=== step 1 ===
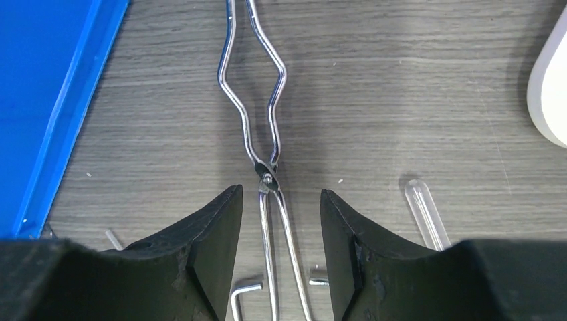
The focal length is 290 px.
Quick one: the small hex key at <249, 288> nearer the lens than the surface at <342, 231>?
Nope.
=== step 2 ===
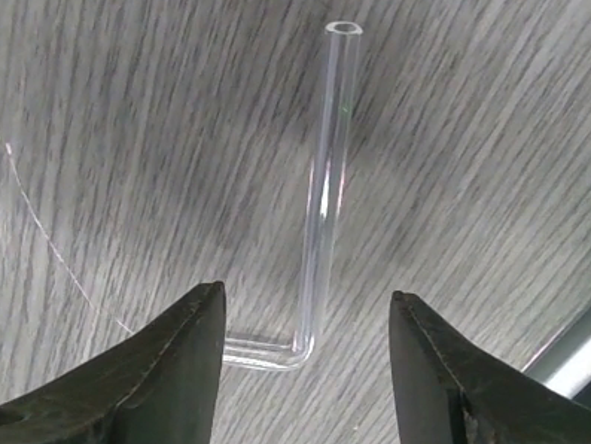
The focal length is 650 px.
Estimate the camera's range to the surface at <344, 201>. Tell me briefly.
It's roughly 15 cm from the lens.
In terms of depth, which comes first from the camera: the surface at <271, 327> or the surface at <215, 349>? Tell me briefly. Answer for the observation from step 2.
The surface at <215, 349> is closer to the camera.
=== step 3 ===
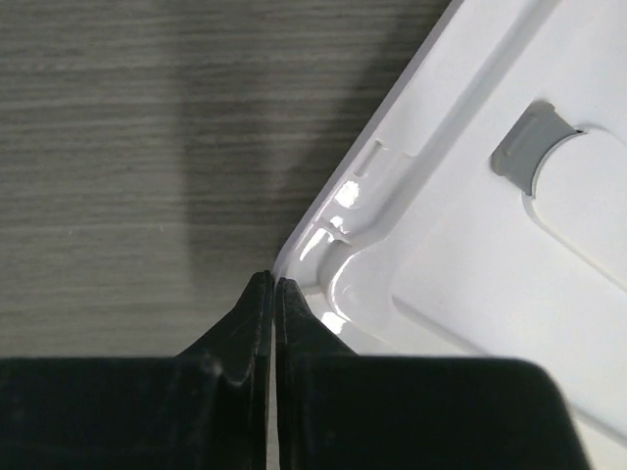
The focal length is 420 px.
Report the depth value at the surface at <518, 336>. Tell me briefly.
Somewhere near 19 cm.
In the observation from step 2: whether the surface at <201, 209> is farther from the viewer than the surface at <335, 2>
Yep.
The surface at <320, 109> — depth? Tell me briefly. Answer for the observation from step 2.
Roughly 14 cm.
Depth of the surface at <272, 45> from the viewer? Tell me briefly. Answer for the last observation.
14 cm, roughly.
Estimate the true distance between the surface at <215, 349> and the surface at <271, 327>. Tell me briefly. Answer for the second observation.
That's roughly 4 cm.
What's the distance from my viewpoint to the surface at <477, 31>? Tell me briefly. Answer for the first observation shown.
Around 14 cm.
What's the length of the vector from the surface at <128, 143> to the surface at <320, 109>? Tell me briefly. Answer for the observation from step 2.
Approximately 4 cm.
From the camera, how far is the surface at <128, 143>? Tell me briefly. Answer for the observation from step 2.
Approximately 15 cm.
